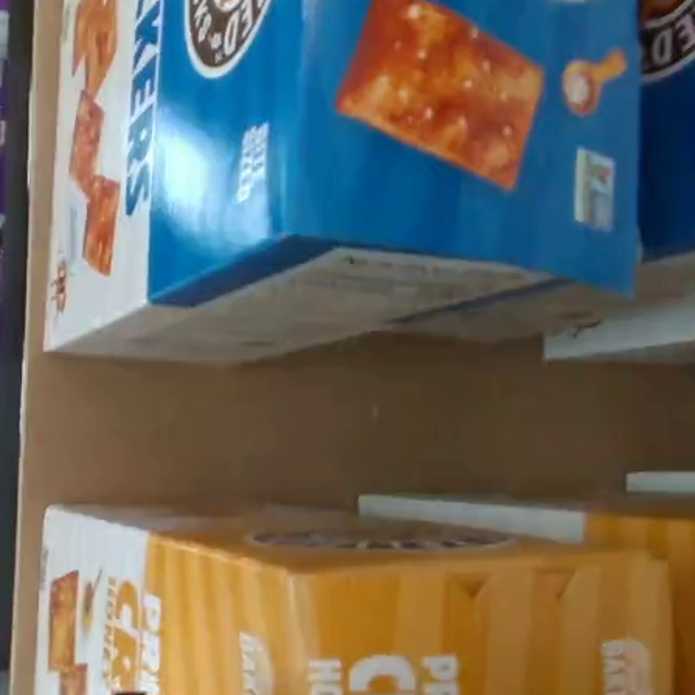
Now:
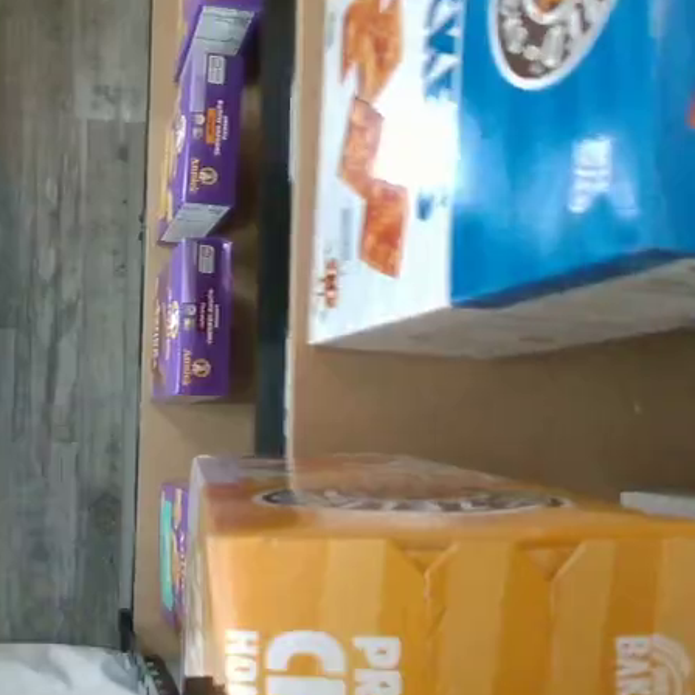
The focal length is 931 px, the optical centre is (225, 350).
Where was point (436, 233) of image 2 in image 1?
[138, 228]
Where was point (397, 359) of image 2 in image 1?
[140, 366]
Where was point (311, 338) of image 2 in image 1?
[46, 345]
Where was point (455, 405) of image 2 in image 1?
[198, 413]
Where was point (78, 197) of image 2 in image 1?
out of view
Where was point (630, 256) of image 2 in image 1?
[281, 244]
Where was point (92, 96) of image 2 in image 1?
out of view
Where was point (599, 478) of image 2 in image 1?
[338, 483]
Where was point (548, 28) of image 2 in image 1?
[228, 15]
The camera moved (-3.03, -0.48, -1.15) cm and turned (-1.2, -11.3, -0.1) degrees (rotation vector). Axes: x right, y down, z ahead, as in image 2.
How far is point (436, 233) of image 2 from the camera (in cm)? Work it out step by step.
Same point in image 1: (138, 228)
Lens distortion: small
Without the rotation = (138, 228) rotated by (1.2, 11.3, 0.1) degrees = (322, 208)
Disparity in x = 322 - 436 = -114 px
Pixels from centre = 322 - 225 = 97 px
Depth = (focal length * move right - pixels from centre * move ahead) / disparity = (931 * (-3.03) - 97 * (-1.15)) / (-114) = (-2820.93 - (-111.55)) / (-114) = -2709.38 / (-114) = 23.8 cm
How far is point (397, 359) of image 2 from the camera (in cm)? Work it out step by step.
Same point in image 1: (140, 366)
Lens distortion: small
Without the rotation = (140, 366) rotated by (1.2, 11.3, 0.1) degrees = (324, 346)
Disparity in x = 324 - 397 = -73 px
Pixels from centre = 324 - 225 = 99 px
Depth = (focal length * move right - pixels from centre * move ahead) / disparity = (931 * (-3.03) - 99 * (-1.15)) / (-73) = (-2820.93 - (-113.85)) / (-73) = -2707.08 / (-73) = 37.1 cm
